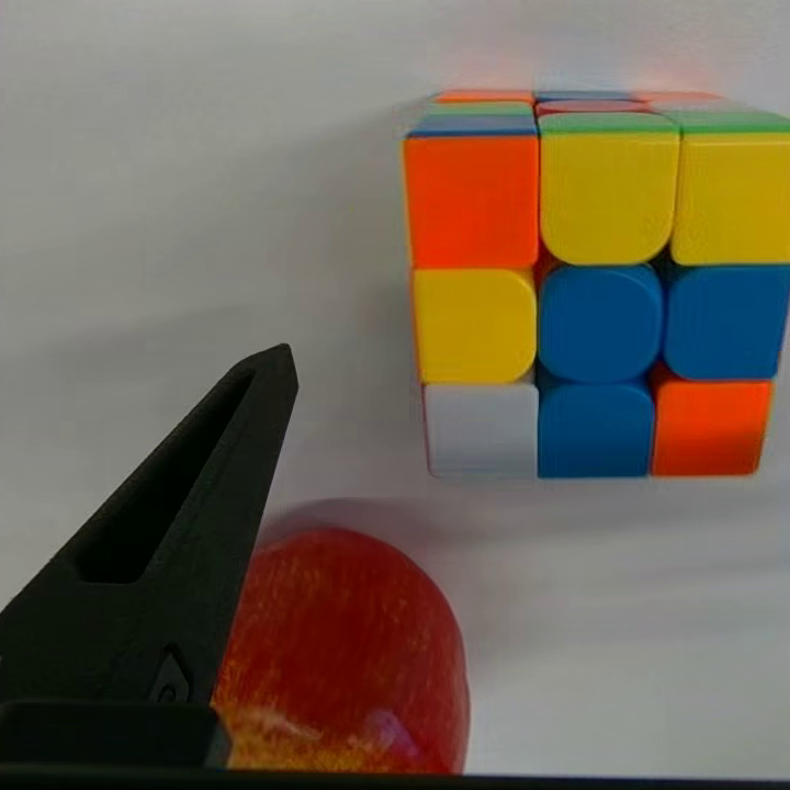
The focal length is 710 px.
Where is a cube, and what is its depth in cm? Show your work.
Position in the image: (602, 290)
Edges: (540, 324), (662, 324)
Apparent size = 662 − 540 = 122 px
Real size ≈ 2.4 cm
Distance = focal length × real size / apparent size = 710 × 2.4 / 122 = 14.0 cm
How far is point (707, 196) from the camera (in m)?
0.13
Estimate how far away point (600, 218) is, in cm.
12.8
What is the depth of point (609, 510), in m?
0.24
